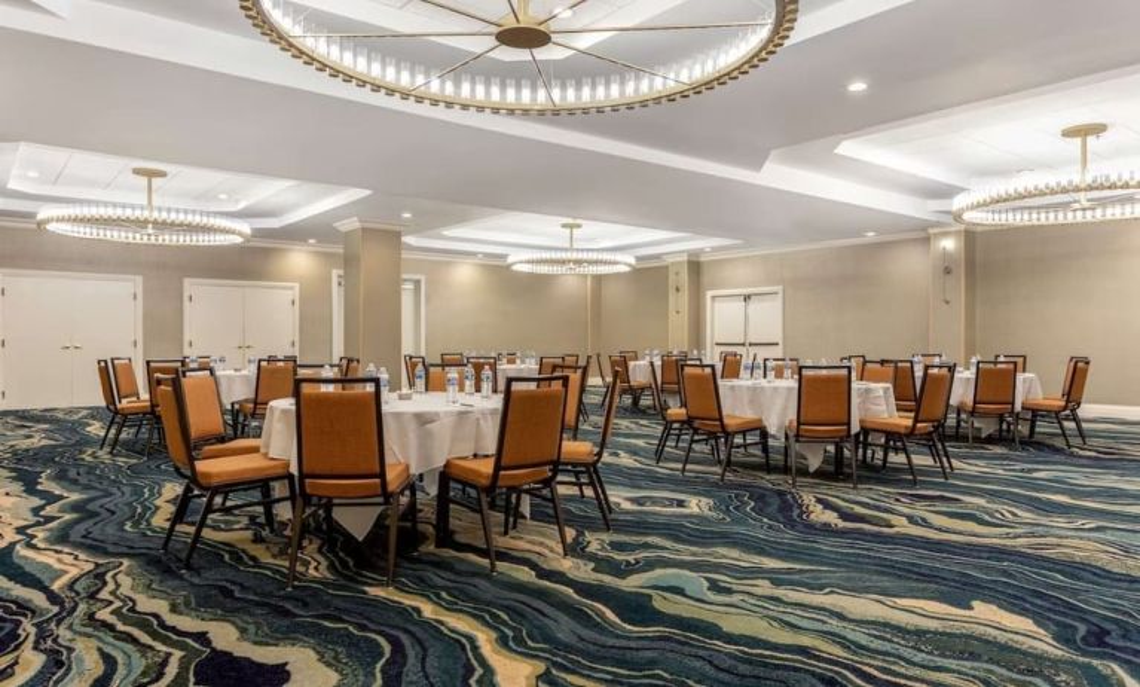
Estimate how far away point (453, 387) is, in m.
4.395
